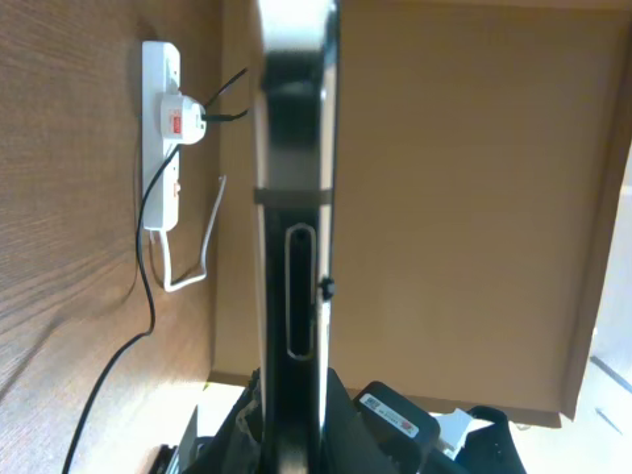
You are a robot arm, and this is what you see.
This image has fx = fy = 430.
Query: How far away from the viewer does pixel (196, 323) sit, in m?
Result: The camera is 0.776 m from pixel (196, 323).
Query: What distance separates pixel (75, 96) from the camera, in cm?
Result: Maybe 32.7 cm.
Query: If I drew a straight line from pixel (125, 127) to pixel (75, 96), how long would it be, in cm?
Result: Around 9.4 cm, point to point.
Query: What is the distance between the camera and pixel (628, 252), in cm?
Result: I'd estimate 257.7 cm.
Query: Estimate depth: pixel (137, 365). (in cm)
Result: Its depth is about 49.4 cm.
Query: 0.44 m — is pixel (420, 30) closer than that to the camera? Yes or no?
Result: no
